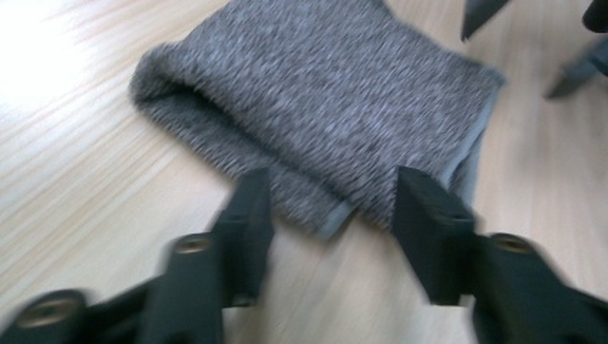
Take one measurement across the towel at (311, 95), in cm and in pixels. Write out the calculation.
Real size ≈ 14.2 cm
Edge pixels: (198, 26), (472, 194)
Size in pixels = sqrt((472 - 198)^2 + (194 - 26)^2) = 321 px
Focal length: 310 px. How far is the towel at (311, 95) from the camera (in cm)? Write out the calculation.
Distance from the camera = focal length * real size / size in pixels = 310 * 14.2 / 321 = 13.7 cm
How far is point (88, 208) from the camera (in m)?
0.11
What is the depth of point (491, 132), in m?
0.18
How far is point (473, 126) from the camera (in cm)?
16.5
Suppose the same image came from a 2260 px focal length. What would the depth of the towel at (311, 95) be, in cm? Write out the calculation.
Distance from the camera = focal length * real size / size in pixels = 2260 * 14.2 / 321 = 100.0 cm
